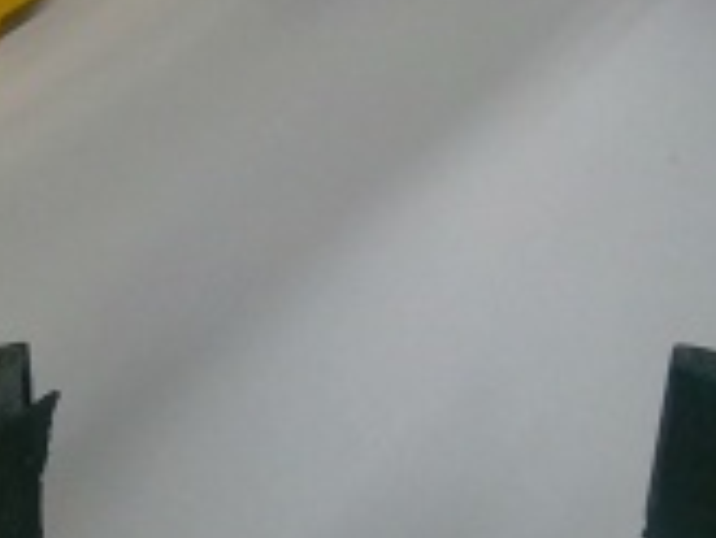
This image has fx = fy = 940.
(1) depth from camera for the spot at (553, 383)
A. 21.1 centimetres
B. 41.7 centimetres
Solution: A.
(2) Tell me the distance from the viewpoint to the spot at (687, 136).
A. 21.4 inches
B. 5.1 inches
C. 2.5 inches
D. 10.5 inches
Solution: D.
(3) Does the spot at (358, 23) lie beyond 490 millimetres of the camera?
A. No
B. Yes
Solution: A.
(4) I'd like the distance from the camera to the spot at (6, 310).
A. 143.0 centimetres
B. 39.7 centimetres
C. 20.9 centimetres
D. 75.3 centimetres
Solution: C.
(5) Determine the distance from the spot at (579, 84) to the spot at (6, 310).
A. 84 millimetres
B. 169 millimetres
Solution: B.
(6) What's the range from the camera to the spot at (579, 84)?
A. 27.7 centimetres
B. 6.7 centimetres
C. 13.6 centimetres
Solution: A.
